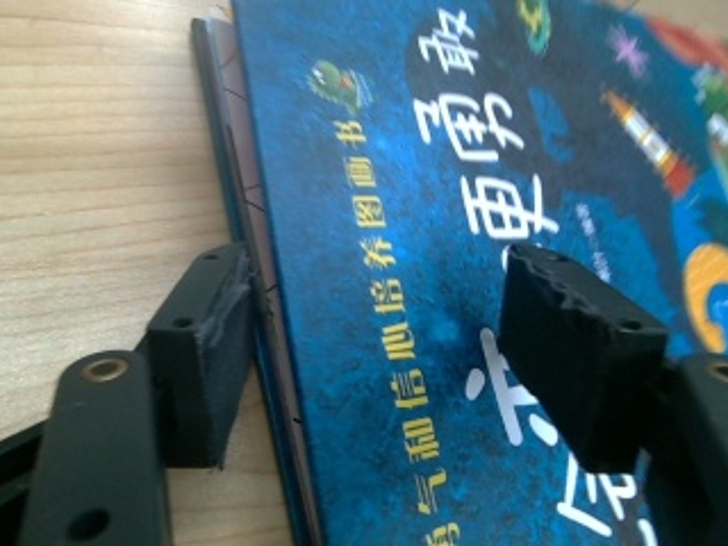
**What is the distance between the camera and the point at column 105, row 340 in millimetres? Digits only.**
96

**What is the distance between the camera and the point at column 358, row 319 in millimetres? Digits only.**
93

**So how far away from us is the point at column 356, row 280 in this picture in millimetres? Digits only.**
96

**Check which of the point at column 483, row 278 and the point at column 497, row 98 is farther from the camera.**
point at column 497, row 98

**The point at column 48, row 296 is how far from the camera in millimetres? Digits only.**
95

**For this image, determine the depth of the point at column 51, row 128. (Unit: millimetres) Digits only.**
112

**If I drew a straight line from the point at column 48, row 296 to the point at column 358, row 319, how long would it be in millimetres? Digits only.**
63

